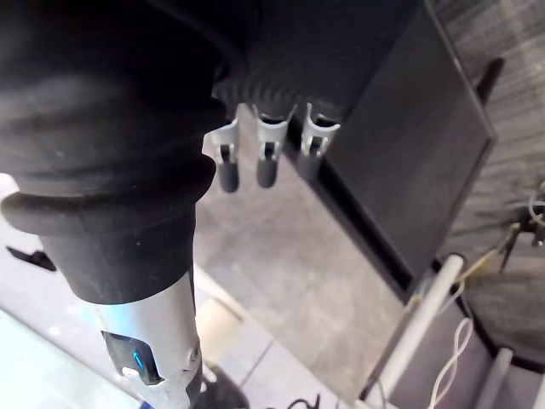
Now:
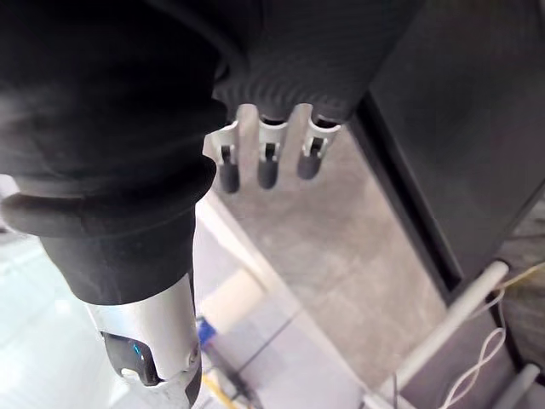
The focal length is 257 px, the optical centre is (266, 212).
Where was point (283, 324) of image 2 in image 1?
[263, 350]
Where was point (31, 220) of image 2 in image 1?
on the gripper
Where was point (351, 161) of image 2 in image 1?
[292, 181]
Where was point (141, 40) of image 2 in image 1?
on the gripper
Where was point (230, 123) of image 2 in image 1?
on the gripper
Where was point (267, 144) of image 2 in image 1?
on the gripper
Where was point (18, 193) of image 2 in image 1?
on the gripper
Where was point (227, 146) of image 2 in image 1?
on the gripper
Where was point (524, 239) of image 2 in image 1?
[471, 232]
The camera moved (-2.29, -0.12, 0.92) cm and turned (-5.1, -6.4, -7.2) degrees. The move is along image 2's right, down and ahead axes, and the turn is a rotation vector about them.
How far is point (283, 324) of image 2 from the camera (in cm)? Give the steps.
Same point in image 1: (263, 350)
Lens distortion: small
Without the rotation = (263, 350) rotated by (5.1, 6.4, 7.2) degrees = (276, 322)
Shift in x = 276 - 283 = -7 px, too small to triangulate
Depth by eye ≈ 82.3 cm
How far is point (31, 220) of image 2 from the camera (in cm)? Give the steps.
Same point in image 1: it moves with the camera, so can't triangulate
Depth by eye ≈ 4.9 cm
